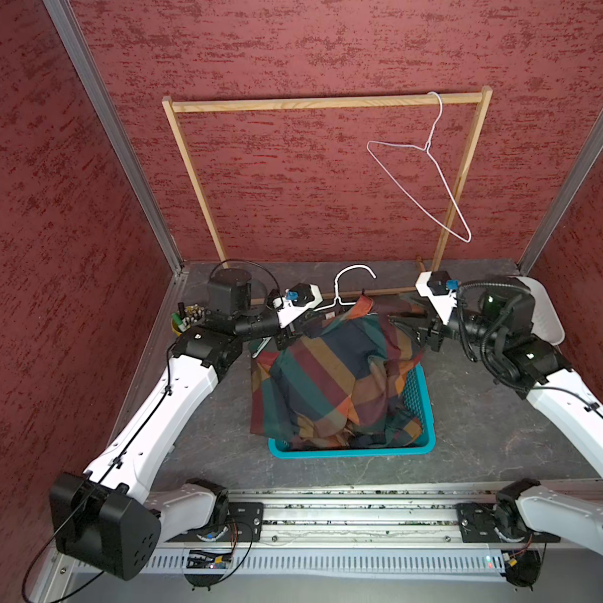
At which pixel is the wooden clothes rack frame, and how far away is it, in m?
(482, 94), 0.691 m
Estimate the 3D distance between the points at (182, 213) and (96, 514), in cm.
87.3
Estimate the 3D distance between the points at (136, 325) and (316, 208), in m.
0.617
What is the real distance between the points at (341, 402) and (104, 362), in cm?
60.9
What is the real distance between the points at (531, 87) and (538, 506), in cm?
86.5
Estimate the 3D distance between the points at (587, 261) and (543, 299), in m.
0.155
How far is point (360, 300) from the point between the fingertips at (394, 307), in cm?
6.6
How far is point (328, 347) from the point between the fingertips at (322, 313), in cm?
7.5
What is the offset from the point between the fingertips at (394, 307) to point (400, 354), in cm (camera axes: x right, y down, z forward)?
1.8, 9.4, 3.2
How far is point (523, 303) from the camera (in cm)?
52.0
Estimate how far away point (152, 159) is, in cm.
97.4
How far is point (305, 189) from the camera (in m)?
1.035
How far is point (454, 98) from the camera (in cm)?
68.3
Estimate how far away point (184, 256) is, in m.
1.251
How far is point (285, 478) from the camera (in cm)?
81.5
